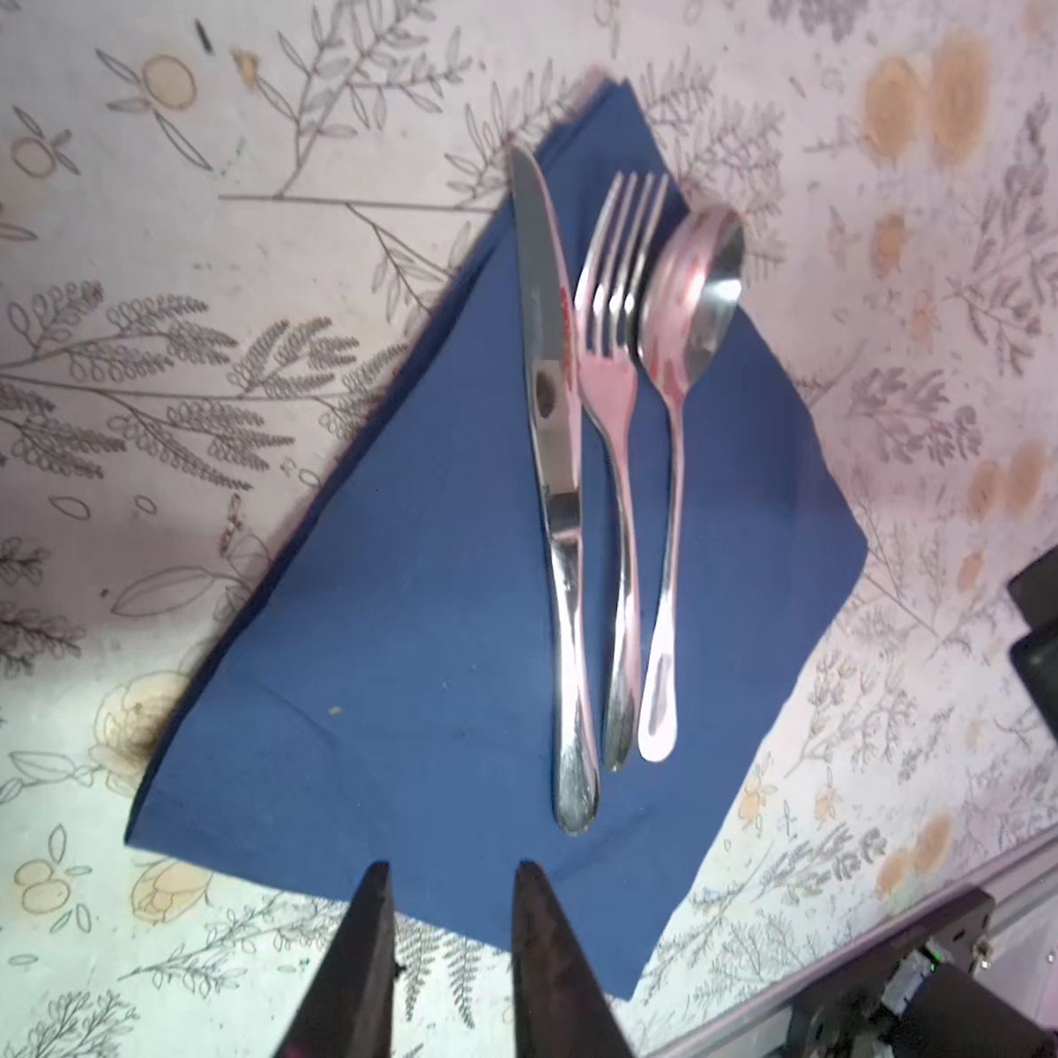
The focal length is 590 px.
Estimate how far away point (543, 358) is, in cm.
15.5
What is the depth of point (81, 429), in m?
0.115
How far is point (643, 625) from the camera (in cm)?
19.4
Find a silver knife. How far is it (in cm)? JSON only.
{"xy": [548, 343], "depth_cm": 15.5}
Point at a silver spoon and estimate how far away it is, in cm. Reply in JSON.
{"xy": [696, 277], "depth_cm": 15.6}
